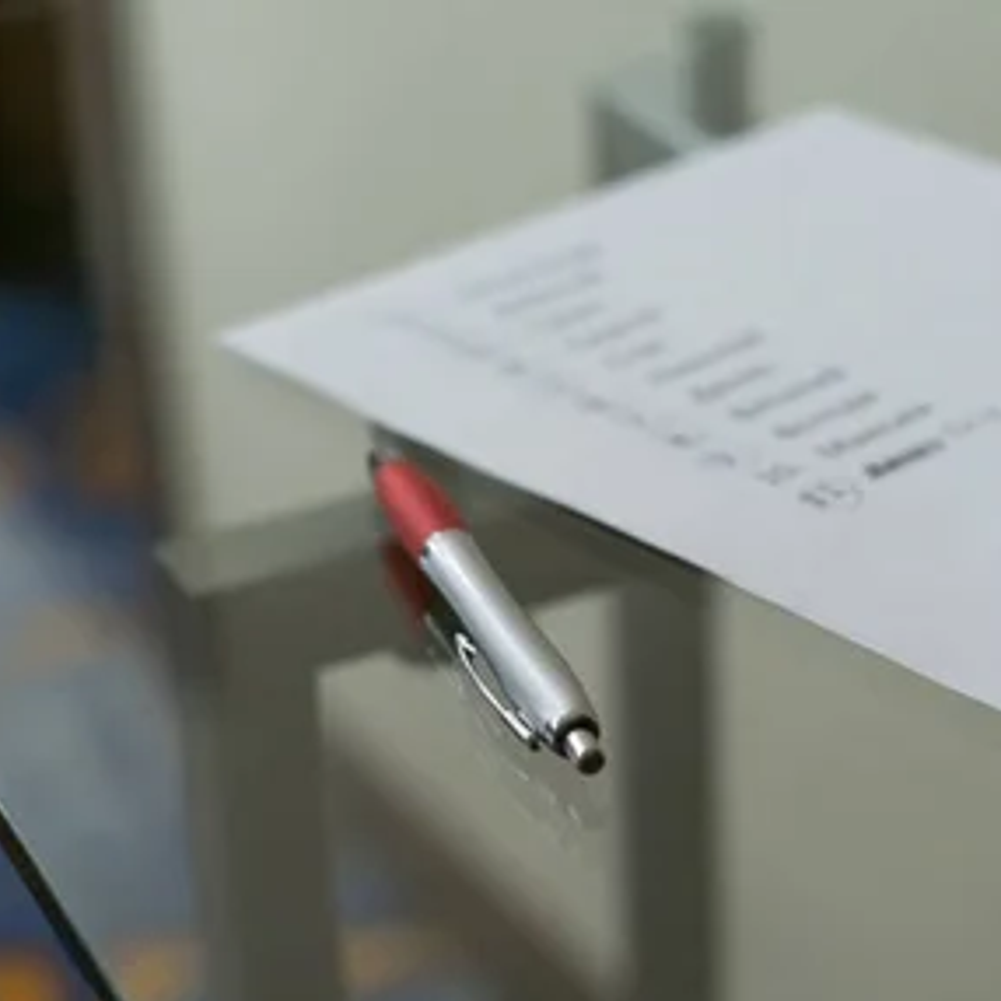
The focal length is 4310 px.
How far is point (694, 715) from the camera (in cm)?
89.5
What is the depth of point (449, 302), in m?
1.01
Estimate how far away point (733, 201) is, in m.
1.05
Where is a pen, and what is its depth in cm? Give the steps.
Pixel: (491, 621)
Edge pixels: (379, 456), (593, 771)
Apparent size = √((593 − 379)² + (771 − 456)²) = 381 px
True size ≈ 7.6 cm
Distance from the camera = focal length × true size / apparent size = 4310 × 7.6 / 381 = 86.0 cm
